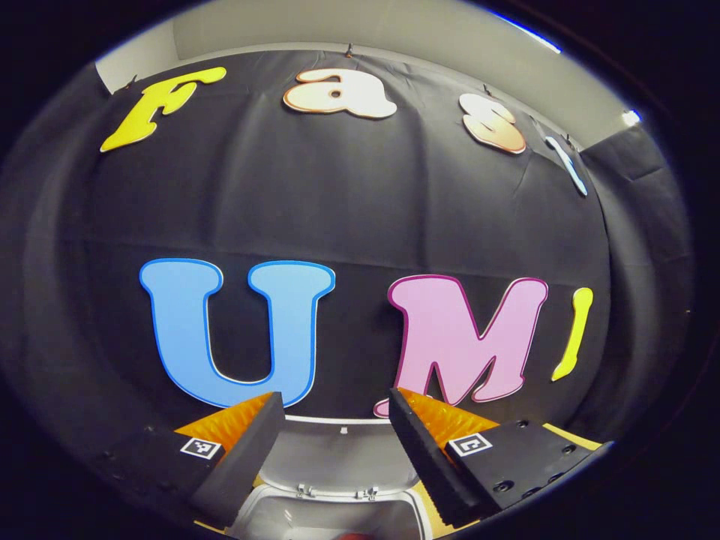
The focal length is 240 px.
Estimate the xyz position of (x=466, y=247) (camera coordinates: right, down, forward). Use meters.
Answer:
(0.183, -0.045, 0.379)

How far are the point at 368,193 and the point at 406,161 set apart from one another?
10.3cm

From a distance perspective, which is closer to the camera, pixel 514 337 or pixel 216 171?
pixel 216 171

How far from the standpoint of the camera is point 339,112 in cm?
35.7

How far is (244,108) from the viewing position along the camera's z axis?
319 mm

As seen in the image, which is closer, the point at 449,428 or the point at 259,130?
the point at 449,428

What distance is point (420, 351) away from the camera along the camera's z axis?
0.363 metres

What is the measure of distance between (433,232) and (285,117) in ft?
1.154

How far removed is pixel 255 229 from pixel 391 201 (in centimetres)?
21.5

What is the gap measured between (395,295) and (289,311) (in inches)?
6.31

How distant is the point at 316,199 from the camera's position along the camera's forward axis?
0.343 m

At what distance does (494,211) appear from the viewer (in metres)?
0.393

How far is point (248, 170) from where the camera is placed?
12.79 inches

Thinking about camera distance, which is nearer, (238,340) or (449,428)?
(449,428)

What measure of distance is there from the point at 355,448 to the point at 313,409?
0.147m

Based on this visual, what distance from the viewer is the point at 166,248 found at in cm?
29.5

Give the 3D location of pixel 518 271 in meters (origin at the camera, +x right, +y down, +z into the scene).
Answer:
(0.312, 0.000, 0.396)

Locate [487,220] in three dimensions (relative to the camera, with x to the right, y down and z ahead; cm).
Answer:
(23.7, -10.3, 38.9)

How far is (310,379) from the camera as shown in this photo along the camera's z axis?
336 millimetres

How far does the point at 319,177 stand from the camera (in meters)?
0.344

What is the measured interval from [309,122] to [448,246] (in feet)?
1.125
